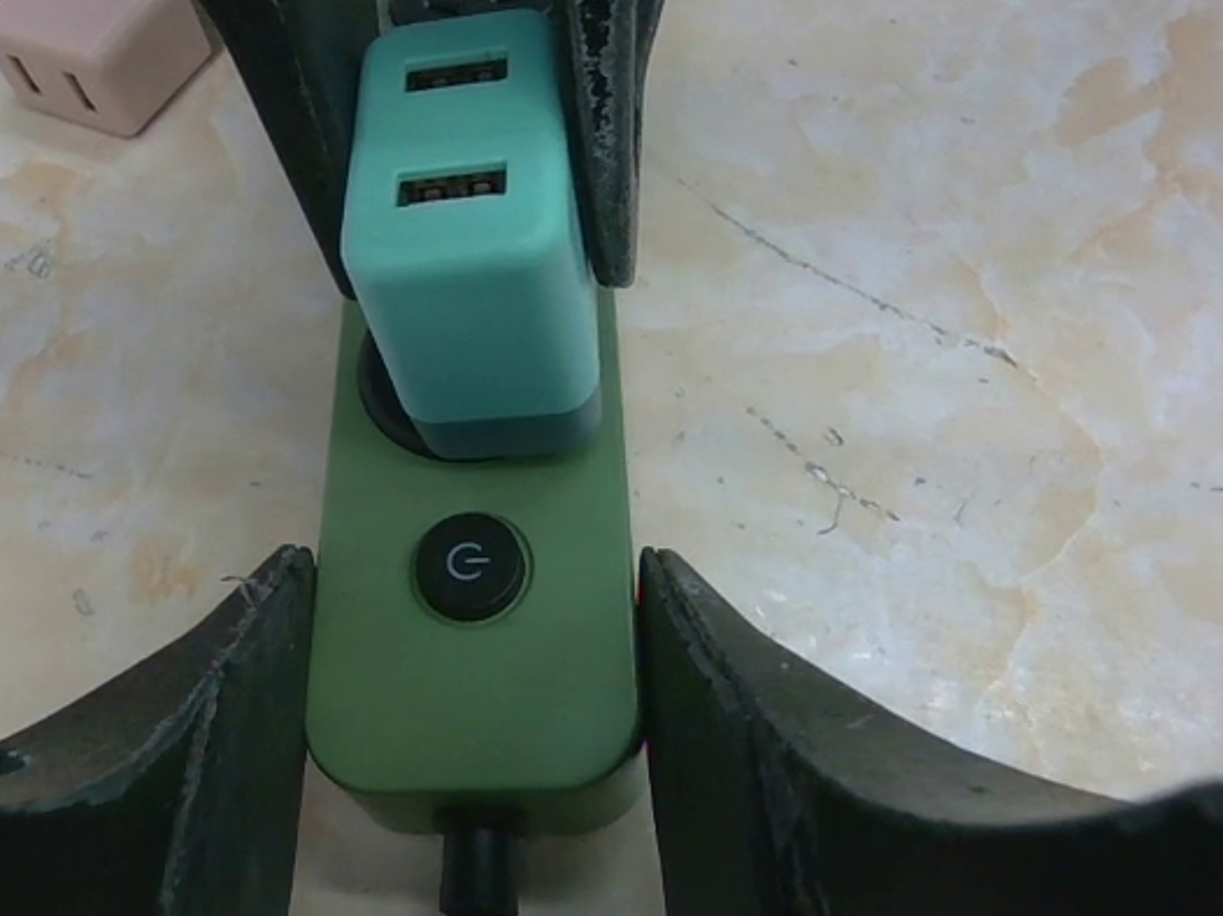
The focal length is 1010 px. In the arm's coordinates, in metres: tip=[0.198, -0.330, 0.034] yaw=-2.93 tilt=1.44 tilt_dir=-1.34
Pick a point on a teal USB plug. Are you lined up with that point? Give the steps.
Teal USB plug: at (459, 238)
Going straight down, the gripper lands at: (479, 576)
Offset right in the image ~ 0.008 m
Offset up in the image ~ 0.013 m
Image right, in the arm's axes = (cos(yaw), sin(yaw)) = (cos(-2.93), sin(-2.93)) = (-0.978, -0.210)
Image up, in the arm's axes = (-sin(yaw), cos(yaw)) = (0.210, -0.978)
Move = offset right * image right + offset up * image up = 0.008 * (-0.978, -0.210) + 0.013 * (0.210, -0.978) = (-0.005, -0.014) m
Target = tip + move = (0.198, -0.330) + (-0.005, -0.014) = (0.193, -0.344) m
Distance to move = sqrt((-0.005)**2 + (-0.014)**2) = 0.015 m
Lined up (within 0.02 m)? 0.015 < 0.02, so yes
